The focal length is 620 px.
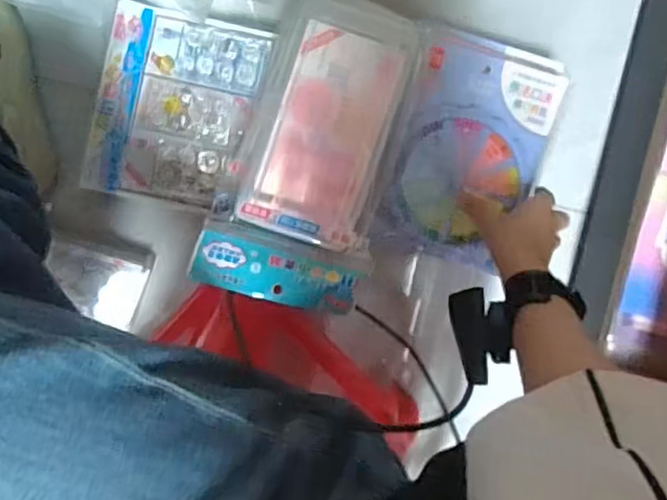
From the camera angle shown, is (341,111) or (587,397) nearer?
(587,397)

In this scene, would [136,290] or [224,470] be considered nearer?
[224,470]

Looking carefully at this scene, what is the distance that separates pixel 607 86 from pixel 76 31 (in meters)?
0.61

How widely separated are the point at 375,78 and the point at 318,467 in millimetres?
265

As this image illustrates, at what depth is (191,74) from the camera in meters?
0.66

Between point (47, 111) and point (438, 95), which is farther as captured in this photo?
point (47, 111)

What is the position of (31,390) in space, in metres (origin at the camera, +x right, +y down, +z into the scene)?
(-0.143, 0.064, 0.306)

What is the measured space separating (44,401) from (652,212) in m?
0.54

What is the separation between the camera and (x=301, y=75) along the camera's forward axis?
0.45m

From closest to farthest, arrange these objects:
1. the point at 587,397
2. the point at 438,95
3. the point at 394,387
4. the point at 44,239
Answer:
the point at 587,397 → the point at 44,239 → the point at 438,95 → the point at 394,387

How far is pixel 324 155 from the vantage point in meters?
0.47

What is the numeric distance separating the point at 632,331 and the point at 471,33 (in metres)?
0.33

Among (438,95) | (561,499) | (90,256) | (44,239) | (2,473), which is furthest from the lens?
(90,256)

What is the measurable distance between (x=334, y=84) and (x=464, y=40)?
0.756 feet

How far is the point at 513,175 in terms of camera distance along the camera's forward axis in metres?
0.62

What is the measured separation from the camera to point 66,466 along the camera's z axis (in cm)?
30.8

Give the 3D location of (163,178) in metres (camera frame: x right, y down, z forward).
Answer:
(-0.185, -0.082, 0.672)

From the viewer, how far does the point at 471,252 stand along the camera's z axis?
0.62m

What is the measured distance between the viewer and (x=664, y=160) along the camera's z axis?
0.59 meters

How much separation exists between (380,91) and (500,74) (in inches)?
8.41

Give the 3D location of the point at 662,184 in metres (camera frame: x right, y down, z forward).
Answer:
(0.316, -0.066, 0.593)

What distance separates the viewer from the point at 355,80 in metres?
0.46

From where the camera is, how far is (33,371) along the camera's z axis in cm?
30.9
